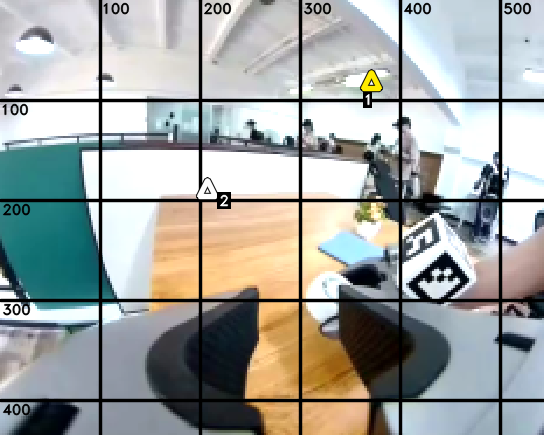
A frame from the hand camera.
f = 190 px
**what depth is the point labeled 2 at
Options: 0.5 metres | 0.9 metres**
0.9 metres

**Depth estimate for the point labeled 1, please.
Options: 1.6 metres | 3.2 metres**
3.2 metres

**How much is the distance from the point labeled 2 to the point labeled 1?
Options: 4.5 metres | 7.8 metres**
4.5 metres

